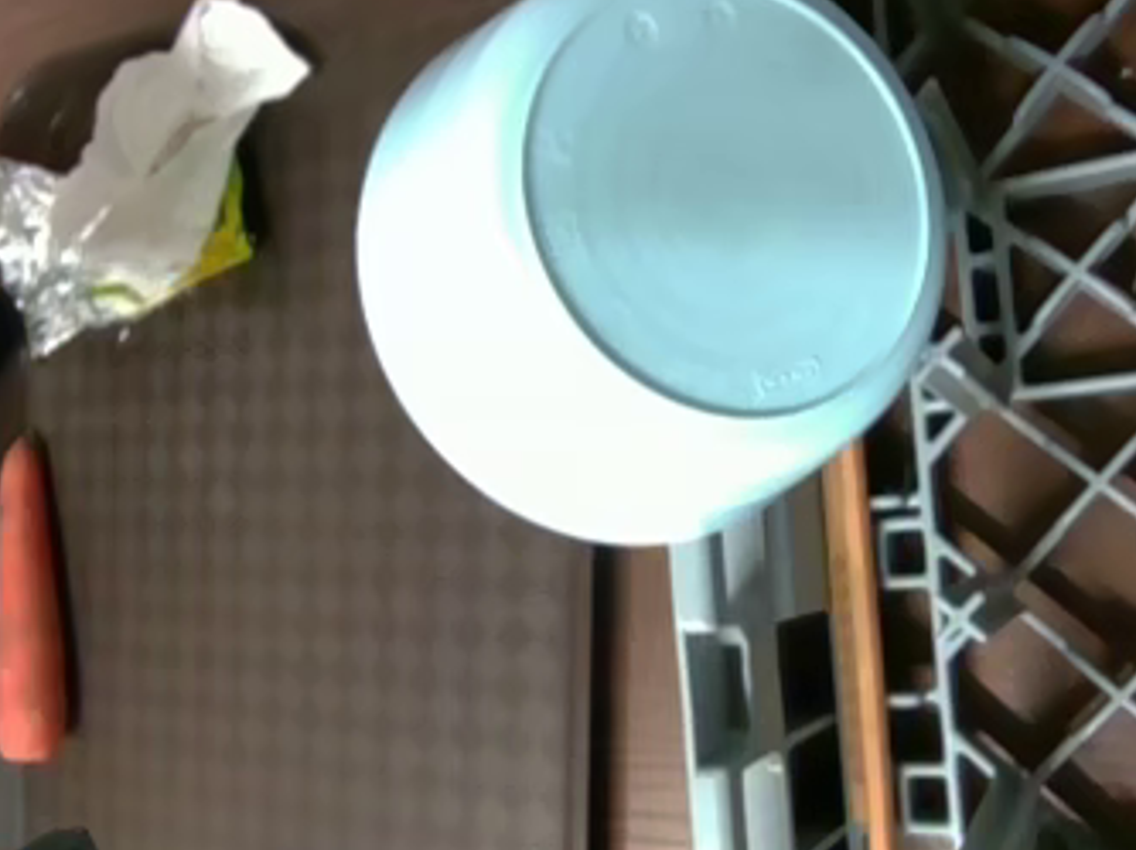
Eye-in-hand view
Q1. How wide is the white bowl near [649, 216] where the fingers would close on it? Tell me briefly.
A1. 11.1 cm or so.

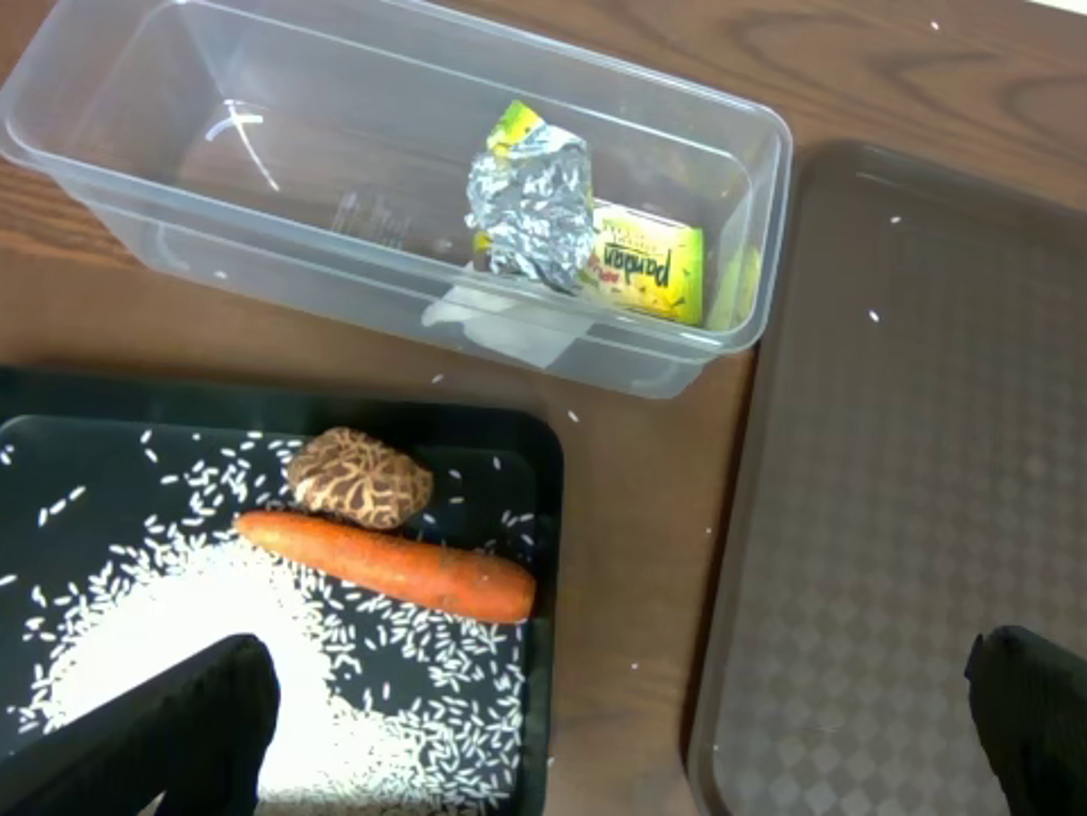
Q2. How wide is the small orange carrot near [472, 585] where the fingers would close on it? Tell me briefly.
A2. 2.5 cm or so.

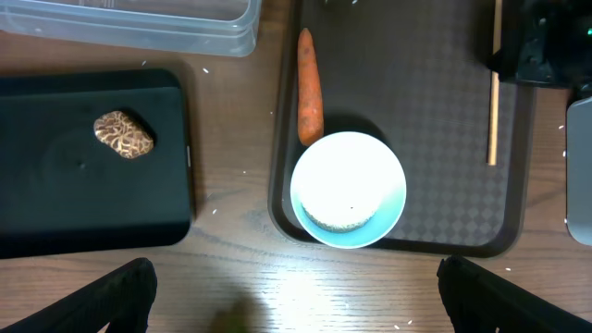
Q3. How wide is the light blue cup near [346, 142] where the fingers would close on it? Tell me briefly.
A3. 12.0 cm or so.

